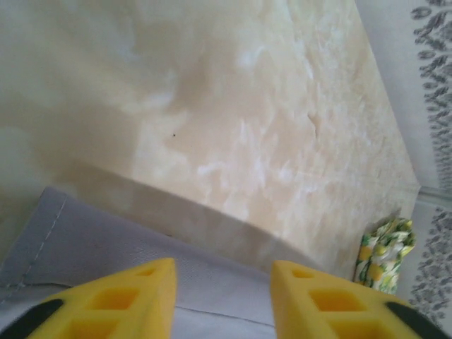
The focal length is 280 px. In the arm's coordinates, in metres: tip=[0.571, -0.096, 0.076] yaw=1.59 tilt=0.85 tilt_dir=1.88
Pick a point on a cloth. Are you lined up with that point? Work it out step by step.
Cloth: at (105, 239)
Spot straight below the gripper: (144, 229)
Gap right in the picture ≈ -0.018 m
Gap up in the picture ≈ 0.001 m
Picture right, in the arm's axes = (cos(yaw), sin(yaw)) = (cos(1.59), sin(1.59)) = (-0.019, 1.000)
Picture up, in the arm's axes = (-sin(yaw), cos(yaw)) = (-1.000, -0.019)
Move = gap right × picture right + gap up × picture up = -0.018 × (-0.019, 1.000) + 0.001 × (-1.000, -0.019) = (-0.001, -0.018) m
New position = tip + move = (0.571, -0.096) + (-0.001, -0.018) = (0.570, -0.114) m
Distance to move = √((-0.001)² + (-0.018)²) = 0.018 m
Lined up (within 0.02 m)? 0.018 < 0.02, so yes
